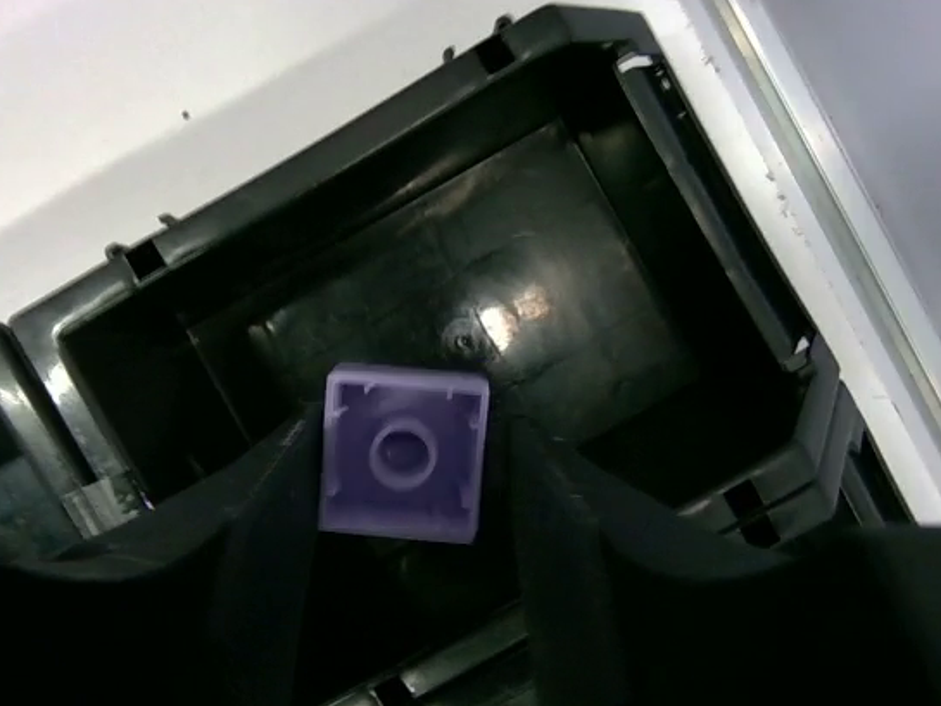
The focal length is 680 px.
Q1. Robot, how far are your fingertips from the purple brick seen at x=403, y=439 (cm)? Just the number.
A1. 0.6

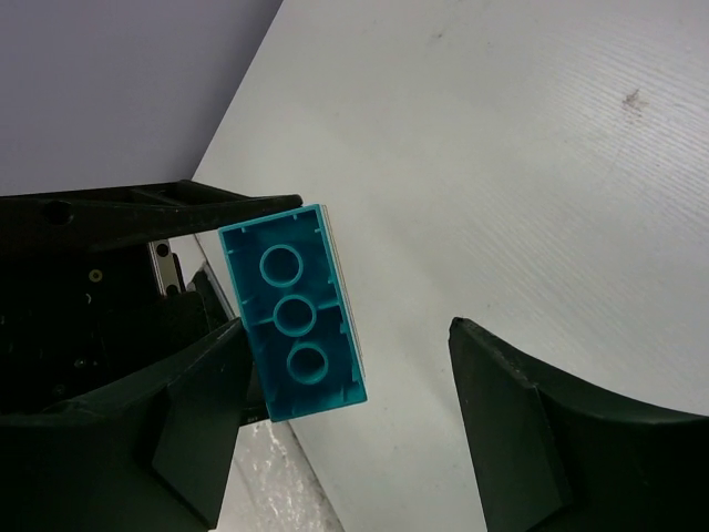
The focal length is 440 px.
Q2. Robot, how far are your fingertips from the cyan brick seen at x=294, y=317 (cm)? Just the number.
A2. 2.2

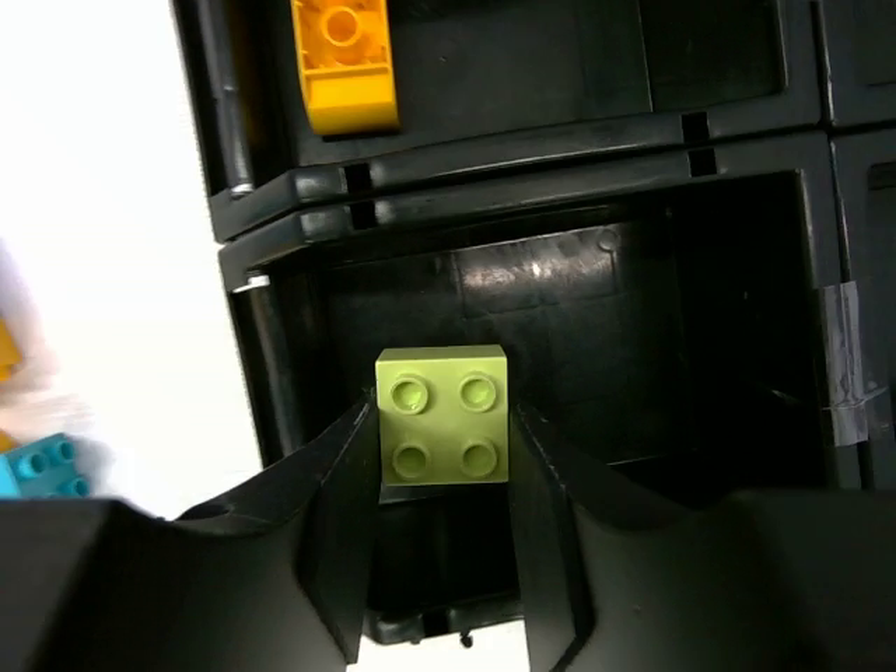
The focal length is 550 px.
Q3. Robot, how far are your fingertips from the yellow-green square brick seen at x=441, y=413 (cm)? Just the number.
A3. 1.5

